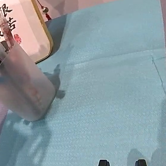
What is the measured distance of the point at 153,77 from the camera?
0.199m

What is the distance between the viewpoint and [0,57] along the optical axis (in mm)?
186

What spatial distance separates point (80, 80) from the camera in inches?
9.96

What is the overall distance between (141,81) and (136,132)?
0.063 m

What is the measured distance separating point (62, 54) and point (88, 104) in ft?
0.417

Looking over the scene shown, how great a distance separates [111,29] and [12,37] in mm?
162

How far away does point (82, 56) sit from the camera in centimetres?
28.4

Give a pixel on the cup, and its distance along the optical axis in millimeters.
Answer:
[20,86], 213 millimeters

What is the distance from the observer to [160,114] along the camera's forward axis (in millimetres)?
169

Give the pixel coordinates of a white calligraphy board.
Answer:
(2, 12)

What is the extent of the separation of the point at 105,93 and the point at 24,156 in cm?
13.2

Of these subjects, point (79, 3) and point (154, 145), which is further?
point (79, 3)

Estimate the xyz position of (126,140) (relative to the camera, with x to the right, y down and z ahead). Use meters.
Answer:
(0.041, 0.056, 0.169)

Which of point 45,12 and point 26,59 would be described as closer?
point 26,59

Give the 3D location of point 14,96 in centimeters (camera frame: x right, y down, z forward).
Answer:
(-8.3, 1.4, 21.2)

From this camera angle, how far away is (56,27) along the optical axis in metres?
0.396

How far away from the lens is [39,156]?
207 mm

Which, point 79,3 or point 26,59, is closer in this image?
point 26,59

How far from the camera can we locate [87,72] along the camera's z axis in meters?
0.257
